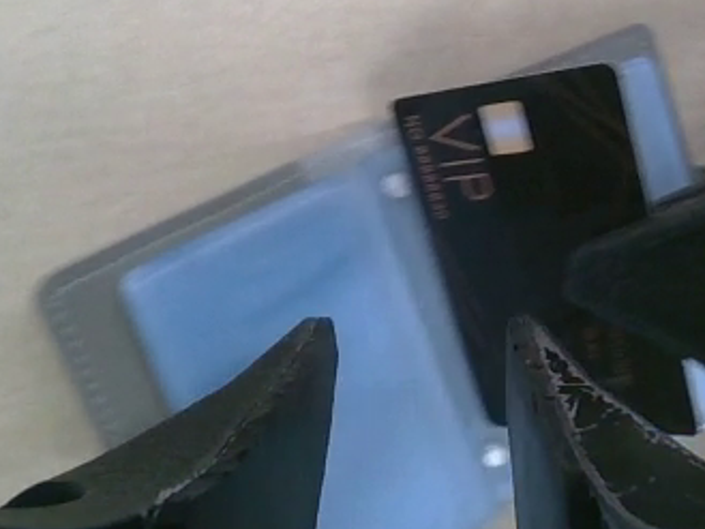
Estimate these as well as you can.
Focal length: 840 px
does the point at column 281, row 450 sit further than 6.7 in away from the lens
no
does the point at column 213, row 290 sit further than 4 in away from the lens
yes
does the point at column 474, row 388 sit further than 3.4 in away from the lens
yes
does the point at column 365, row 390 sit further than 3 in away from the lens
yes
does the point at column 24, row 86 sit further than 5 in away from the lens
yes
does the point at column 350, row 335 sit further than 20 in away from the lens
no
